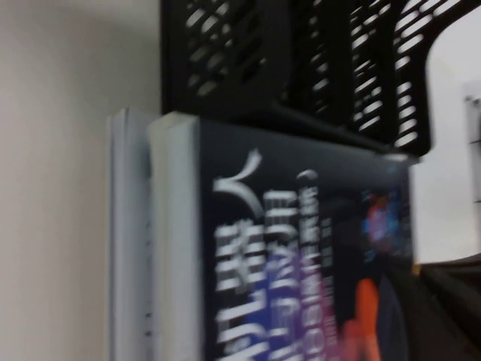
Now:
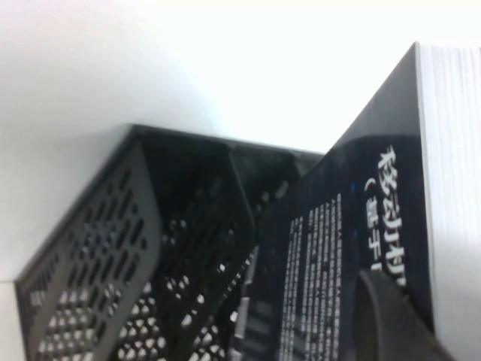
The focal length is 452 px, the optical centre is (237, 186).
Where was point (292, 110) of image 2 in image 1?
out of view
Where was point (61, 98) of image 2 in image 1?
out of view
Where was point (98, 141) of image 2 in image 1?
out of view
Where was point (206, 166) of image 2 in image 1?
out of view
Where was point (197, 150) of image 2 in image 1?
out of view
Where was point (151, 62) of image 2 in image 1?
out of view
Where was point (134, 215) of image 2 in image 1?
out of view
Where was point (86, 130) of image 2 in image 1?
out of view
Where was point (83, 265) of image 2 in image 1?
out of view
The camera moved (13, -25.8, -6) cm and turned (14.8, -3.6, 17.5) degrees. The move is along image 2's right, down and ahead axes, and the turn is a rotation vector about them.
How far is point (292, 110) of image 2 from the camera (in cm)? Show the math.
Same point in image 1: out of view, so can't triangulate
Depth by eye ~ 37.9 cm
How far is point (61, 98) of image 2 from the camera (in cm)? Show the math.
Same point in image 1: out of view, so can't triangulate
Depth by eye ~ 28.1 cm
